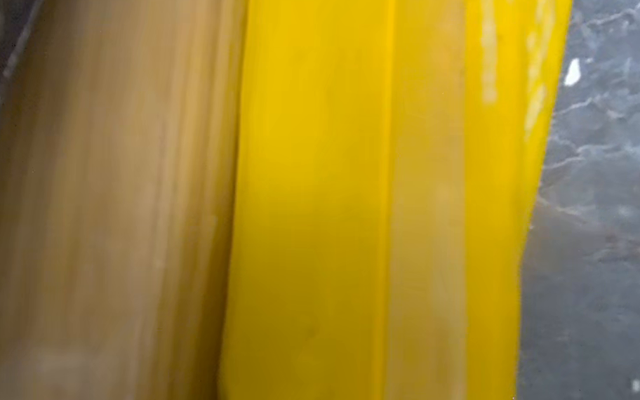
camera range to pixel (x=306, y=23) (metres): 0.08
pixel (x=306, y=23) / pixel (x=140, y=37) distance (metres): 0.03
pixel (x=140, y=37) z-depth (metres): 0.09
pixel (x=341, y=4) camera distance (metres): 0.08
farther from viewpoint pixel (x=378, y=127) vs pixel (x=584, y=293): pixel (x=584, y=293)
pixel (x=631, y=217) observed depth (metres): 0.11
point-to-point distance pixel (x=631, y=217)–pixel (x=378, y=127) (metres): 0.08
